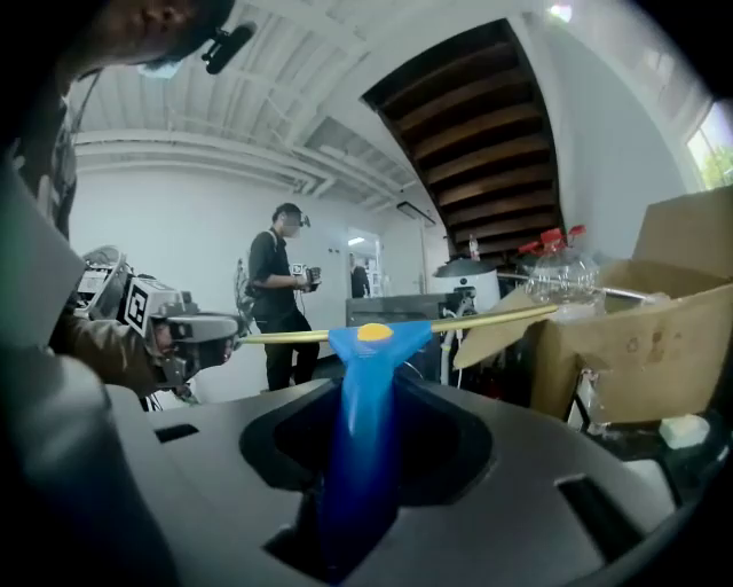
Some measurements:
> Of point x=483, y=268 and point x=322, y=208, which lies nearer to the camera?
Point x=483, y=268
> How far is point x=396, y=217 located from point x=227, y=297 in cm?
274 cm
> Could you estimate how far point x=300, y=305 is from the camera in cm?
200 cm
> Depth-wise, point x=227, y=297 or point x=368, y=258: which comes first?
Point x=227, y=297
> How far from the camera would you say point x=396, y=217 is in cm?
289 cm
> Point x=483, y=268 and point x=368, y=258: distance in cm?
203 cm
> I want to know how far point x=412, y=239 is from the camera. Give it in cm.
259 cm
